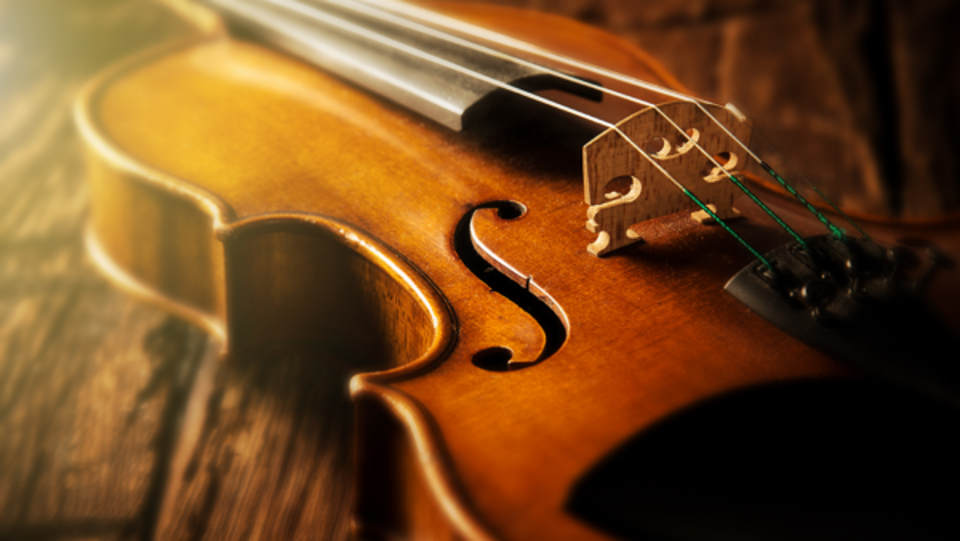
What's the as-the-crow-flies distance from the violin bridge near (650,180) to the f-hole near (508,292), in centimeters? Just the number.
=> 4
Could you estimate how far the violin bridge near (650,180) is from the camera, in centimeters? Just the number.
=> 22
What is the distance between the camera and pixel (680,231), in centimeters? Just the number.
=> 22
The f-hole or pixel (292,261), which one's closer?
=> f-hole
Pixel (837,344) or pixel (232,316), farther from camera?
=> pixel (232,316)
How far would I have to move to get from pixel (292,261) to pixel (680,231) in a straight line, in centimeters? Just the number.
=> 10
